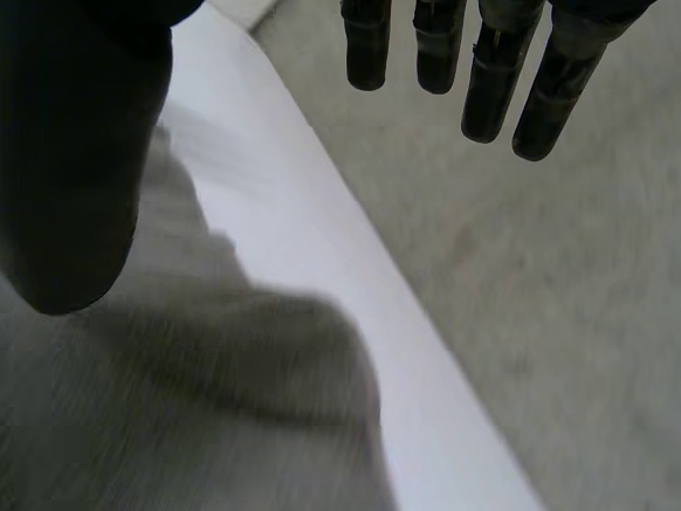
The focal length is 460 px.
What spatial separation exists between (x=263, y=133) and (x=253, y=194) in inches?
6.53

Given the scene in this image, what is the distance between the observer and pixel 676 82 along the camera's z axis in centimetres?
53.8

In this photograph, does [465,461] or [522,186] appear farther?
[522,186]

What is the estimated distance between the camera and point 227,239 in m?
0.394

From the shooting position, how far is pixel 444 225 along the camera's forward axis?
0.675 metres

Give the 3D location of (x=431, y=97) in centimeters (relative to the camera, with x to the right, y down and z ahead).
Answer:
(14.0, -24.3, 70.5)

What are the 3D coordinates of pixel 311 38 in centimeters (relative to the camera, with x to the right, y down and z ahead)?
(-5.2, -39.8, 83.8)

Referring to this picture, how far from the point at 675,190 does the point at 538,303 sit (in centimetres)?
20.5

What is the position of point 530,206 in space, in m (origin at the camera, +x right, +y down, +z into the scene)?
(0.256, -0.066, 0.615)

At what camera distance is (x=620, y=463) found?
53.5 cm

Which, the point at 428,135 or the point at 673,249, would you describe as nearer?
the point at 673,249

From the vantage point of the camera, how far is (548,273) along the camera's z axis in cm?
59.6

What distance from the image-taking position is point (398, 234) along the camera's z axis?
2.336 ft

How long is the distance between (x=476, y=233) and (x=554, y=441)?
28.7cm

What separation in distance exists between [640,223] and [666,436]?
24.7 centimetres

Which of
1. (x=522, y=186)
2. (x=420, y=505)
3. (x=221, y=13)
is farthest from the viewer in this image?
(x=221, y=13)

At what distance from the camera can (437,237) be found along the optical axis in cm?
68.0

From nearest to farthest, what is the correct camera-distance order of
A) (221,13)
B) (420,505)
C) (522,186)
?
(420,505)
(522,186)
(221,13)

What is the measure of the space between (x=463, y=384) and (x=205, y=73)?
0.529 m

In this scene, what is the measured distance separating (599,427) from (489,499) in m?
0.185

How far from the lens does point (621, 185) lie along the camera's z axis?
0.560 m

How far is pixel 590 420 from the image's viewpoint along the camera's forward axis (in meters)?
0.556

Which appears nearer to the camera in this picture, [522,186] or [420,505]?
[420,505]
